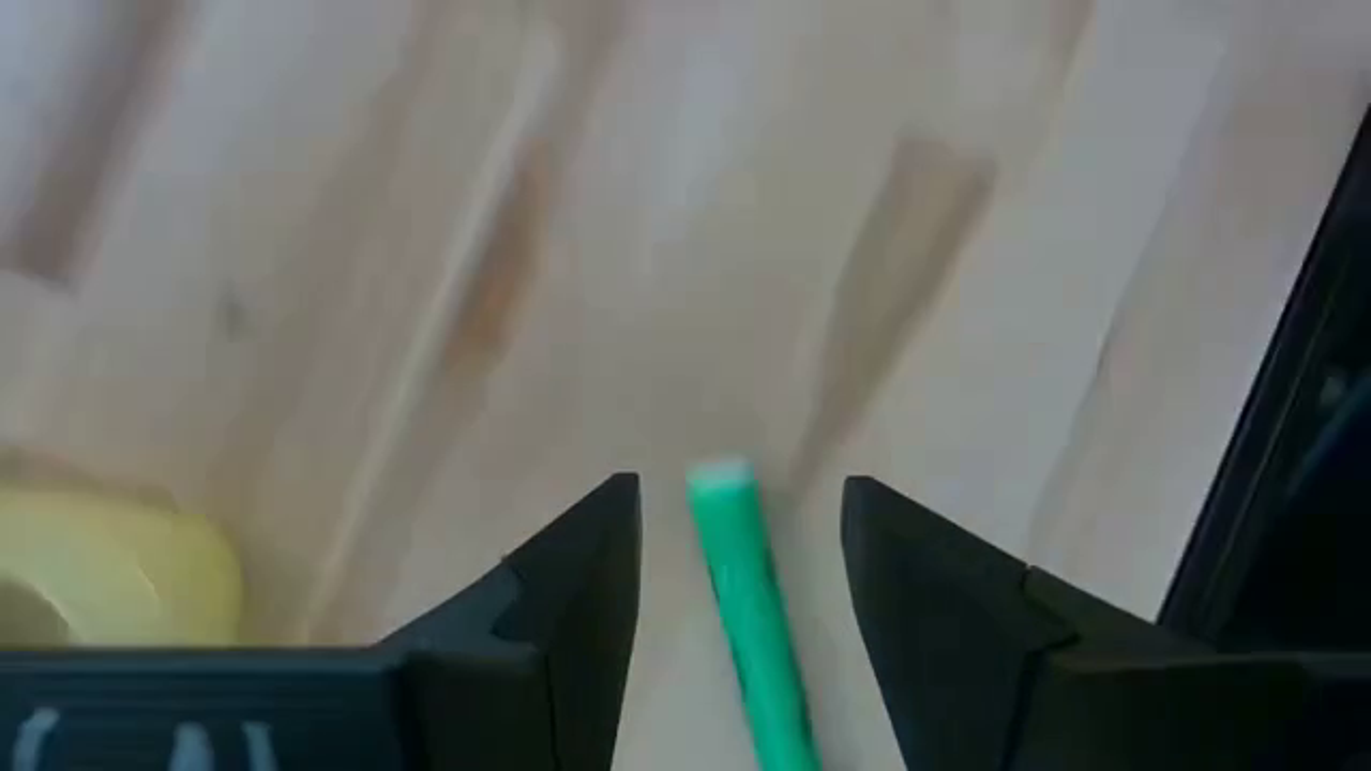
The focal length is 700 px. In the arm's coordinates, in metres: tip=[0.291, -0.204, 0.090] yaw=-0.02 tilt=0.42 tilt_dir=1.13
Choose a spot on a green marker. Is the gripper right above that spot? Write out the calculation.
Green marker: at (725, 502)
Where the gripper would land: (673, 470)
Offset right in the image ≈ 0.012 m
Offset up in the image ≈ -0.008 m
Image right, in the arm's axes = (cos(yaw), sin(yaw)) = (cos(-0.02), sin(-0.02)) = (1.000, -0.020)
Image up, in the arm's axes = (-sin(yaw), cos(yaw)) = (0.020, 1.000)
Move = offset right · image right + offset up · image up = 0.012 · (1.000, -0.020) + (-0.008) · (0.020, 1.000) = (0.012, -0.008) m
New position = tip + move = (0.291, -0.204) + (0.012, -0.008) = (0.303, -0.212) m
Distance to move = √(0.012² + (-0.008)²) = 0.014 m
Lined up (within 0.02 m)? 0.014 < 0.02, so yes
